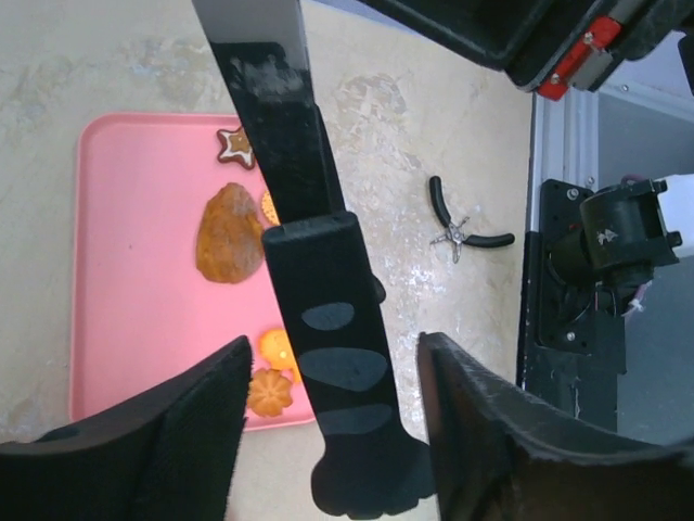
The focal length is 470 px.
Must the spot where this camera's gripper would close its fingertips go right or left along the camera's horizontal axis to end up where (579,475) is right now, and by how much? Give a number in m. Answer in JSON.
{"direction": "right", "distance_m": 0.024}

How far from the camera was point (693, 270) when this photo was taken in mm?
558

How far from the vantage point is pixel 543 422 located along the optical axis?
0.077m

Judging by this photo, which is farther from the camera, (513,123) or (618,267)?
(513,123)

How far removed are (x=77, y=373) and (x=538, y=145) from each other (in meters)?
0.546

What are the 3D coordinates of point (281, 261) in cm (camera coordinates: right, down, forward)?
(-1.4, 0.0, 10.5)

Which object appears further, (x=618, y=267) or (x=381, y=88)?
(x=381, y=88)

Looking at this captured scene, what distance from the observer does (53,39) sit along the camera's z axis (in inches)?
18.75

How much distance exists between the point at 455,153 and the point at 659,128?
1.042 feet

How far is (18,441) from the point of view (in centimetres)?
37.8

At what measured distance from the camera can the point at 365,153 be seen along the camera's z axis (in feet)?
1.687

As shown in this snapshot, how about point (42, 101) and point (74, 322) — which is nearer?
point (74, 322)

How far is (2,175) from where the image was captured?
16.96 inches

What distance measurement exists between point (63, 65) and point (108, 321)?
0.863 ft

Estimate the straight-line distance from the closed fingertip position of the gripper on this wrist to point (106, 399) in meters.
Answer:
0.332

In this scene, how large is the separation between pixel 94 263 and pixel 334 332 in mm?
383

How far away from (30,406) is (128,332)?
9.1 centimetres

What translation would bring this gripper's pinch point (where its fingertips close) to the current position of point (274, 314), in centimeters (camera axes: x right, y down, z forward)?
(-6.6, 2.4, 29.6)

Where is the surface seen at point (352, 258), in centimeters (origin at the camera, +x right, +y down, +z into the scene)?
(0.1, 0.0, 10.5)

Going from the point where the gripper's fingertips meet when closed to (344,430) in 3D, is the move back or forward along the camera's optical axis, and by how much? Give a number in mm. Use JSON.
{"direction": "back", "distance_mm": 19}

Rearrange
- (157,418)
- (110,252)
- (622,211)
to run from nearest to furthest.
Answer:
(157,418)
(622,211)
(110,252)

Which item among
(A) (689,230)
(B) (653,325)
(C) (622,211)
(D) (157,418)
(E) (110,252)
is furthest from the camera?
(B) (653,325)

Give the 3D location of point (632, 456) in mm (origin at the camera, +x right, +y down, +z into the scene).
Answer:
(24, 16, 37)

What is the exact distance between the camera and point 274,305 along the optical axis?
0.446m

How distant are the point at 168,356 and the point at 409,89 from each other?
392 mm

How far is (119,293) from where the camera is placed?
0.422m

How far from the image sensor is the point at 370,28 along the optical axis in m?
0.562
